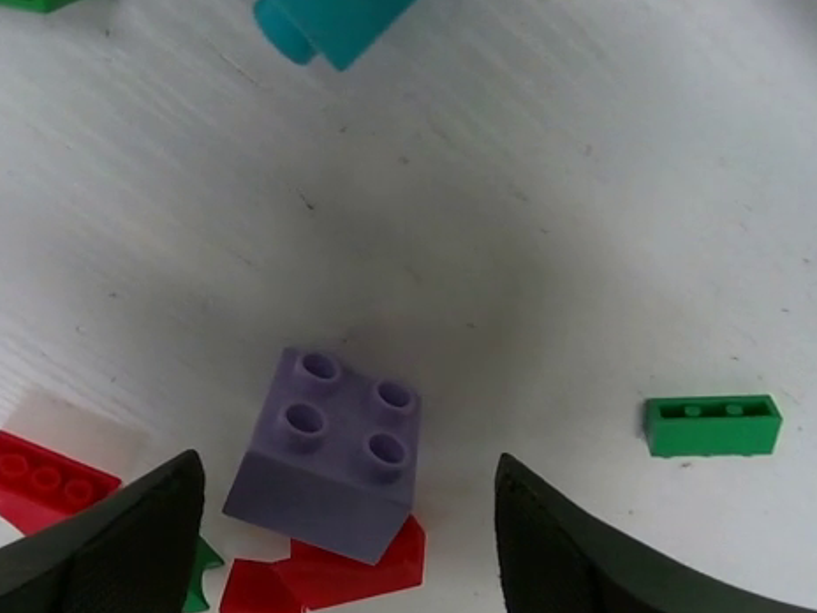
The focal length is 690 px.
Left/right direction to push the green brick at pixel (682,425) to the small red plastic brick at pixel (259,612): left.
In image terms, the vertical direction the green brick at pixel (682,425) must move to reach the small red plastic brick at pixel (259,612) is down.
